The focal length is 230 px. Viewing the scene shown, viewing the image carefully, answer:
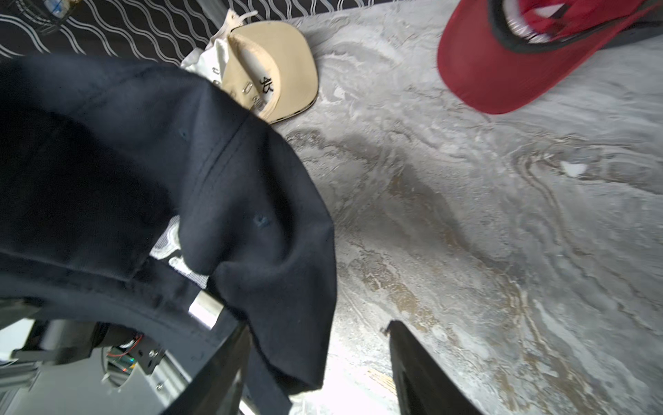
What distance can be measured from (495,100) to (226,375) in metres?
0.41

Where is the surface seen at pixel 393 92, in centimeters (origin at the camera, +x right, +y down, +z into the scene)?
(12.7, -18.1, 40.8)

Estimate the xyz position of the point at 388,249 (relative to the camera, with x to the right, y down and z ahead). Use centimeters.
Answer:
(9.3, 6.0, 32.1)

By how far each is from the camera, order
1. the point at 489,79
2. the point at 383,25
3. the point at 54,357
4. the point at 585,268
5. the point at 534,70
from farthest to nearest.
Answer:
the point at 383,25 → the point at 54,357 → the point at 489,79 → the point at 534,70 → the point at 585,268

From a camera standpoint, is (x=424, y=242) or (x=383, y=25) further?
(x=383, y=25)

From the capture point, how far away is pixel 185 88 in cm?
12.3

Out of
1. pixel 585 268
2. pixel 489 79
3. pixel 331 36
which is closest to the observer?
pixel 585 268

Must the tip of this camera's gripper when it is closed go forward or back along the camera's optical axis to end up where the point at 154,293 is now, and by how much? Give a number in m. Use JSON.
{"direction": "forward", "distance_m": 0.053}

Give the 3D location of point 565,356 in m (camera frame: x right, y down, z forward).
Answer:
(0.234, 0.137, 0.222)

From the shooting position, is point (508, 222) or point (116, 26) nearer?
point (508, 222)

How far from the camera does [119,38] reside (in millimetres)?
570

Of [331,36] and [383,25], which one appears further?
[331,36]

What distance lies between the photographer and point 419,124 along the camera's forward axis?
36.7 cm

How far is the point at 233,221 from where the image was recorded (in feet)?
0.44

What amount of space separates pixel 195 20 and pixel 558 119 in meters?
0.91

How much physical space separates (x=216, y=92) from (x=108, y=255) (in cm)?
10.9

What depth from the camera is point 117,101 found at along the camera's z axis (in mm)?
118

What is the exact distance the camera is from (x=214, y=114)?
12.3cm

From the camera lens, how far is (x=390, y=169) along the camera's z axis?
0.36 metres

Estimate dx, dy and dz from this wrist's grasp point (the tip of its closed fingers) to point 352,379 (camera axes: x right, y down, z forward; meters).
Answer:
(0.038, 0.152, 0.190)

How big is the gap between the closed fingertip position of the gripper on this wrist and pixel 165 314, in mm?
115

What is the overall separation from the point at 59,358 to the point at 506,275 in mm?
621

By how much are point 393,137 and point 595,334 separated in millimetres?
303

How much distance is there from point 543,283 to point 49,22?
0.93 meters

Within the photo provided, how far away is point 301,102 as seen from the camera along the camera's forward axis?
48.2cm

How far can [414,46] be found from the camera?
424 millimetres

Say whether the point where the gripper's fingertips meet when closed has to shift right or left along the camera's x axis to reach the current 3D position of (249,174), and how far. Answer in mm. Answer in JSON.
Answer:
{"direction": "left", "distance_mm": 41}
